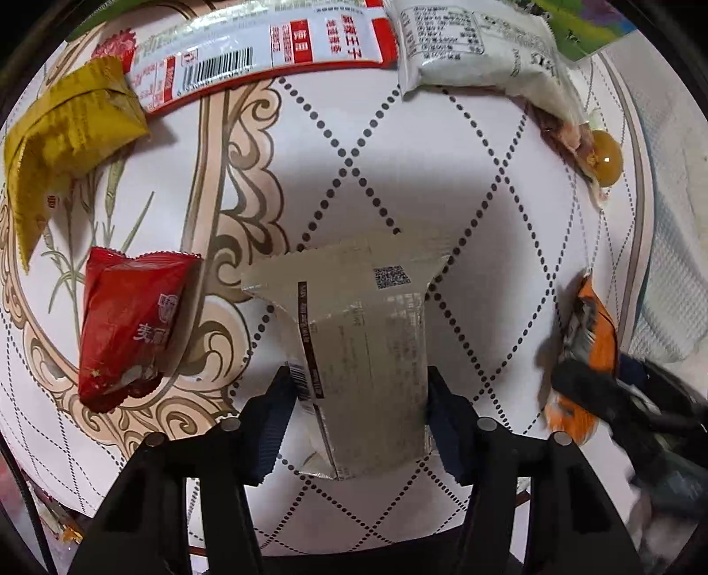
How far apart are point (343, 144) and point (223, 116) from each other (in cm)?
5.8

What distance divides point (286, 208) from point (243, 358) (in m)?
0.070

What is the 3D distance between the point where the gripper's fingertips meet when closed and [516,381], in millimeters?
114

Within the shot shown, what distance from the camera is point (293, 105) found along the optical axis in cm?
9.8

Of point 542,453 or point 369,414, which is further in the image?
point 369,414

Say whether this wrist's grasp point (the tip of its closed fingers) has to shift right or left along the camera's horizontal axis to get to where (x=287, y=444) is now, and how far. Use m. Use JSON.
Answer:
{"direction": "left", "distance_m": 0.035}

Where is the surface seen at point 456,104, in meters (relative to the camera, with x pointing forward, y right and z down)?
(0.113, 0.056, -0.106)

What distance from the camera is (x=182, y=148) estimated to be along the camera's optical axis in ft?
0.296

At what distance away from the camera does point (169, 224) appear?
0.096 meters

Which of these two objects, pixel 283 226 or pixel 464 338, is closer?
pixel 283 226

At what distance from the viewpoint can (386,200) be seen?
0.115 meters

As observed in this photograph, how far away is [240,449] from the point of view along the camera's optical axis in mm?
65

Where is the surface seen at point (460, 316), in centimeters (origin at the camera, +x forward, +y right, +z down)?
(13.5, 5.5, 0.9)

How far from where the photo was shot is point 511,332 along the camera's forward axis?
0.146 meters

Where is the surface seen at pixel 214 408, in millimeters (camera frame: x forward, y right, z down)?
(115, -70, 54)

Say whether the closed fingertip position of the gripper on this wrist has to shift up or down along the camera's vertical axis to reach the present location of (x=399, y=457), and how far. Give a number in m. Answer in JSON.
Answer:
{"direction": "down", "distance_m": 0.031}

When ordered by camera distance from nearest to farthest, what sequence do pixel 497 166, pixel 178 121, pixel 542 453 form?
pixel 542 453 → pixel 178 121 → pixel 497 166

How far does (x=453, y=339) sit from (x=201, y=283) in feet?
0.414

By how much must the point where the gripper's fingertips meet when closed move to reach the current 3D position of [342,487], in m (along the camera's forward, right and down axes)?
(0.010, -0.007, 0.083)

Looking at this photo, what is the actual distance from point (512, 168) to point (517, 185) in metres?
0.011

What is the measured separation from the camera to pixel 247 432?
70mm

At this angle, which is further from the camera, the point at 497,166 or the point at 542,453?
the point at 497,166

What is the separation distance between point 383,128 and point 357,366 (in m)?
0.104

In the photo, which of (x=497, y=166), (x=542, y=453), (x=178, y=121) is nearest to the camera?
(x=542, y=453)

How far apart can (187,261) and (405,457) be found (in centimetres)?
12.1

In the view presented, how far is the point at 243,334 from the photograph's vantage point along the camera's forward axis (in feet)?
0.375

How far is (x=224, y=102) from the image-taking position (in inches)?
3.54
